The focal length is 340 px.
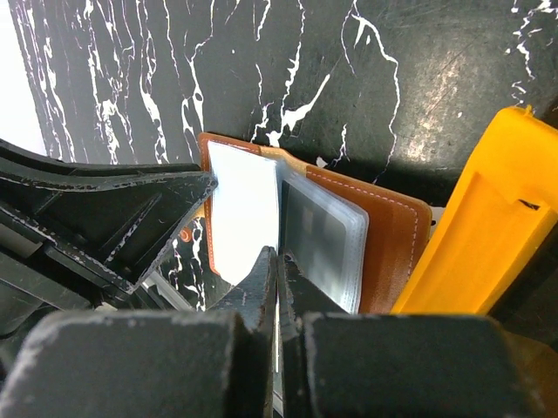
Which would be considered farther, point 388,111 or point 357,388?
point 388,111

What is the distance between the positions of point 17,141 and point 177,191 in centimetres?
45.6

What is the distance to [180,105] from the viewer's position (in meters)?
0.226

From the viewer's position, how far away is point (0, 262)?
0.143m

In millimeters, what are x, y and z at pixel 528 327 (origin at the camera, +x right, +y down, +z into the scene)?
(87, 41, 120)

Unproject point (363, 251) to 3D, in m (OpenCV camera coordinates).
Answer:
(0.032, 0.015, 0.135)

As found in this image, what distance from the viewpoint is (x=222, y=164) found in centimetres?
20.3

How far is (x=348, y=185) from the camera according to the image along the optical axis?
0.460 feet

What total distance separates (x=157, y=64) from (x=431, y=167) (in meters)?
0.192

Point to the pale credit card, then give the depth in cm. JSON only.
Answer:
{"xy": [244, 205], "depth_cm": 19.9}

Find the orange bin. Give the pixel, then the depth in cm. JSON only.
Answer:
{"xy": [488, 218], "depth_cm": 8.3}

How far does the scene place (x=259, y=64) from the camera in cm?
16.8

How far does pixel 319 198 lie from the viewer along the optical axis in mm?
148

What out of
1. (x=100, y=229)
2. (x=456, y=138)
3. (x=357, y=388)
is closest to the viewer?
(x=357, y=388)

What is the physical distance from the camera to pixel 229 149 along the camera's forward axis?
0.630ft

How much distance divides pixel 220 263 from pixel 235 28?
15.0 centimetres

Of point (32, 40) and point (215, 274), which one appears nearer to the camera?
point (215, 274)

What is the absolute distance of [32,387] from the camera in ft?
0.100

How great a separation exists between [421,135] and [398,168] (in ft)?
0.053
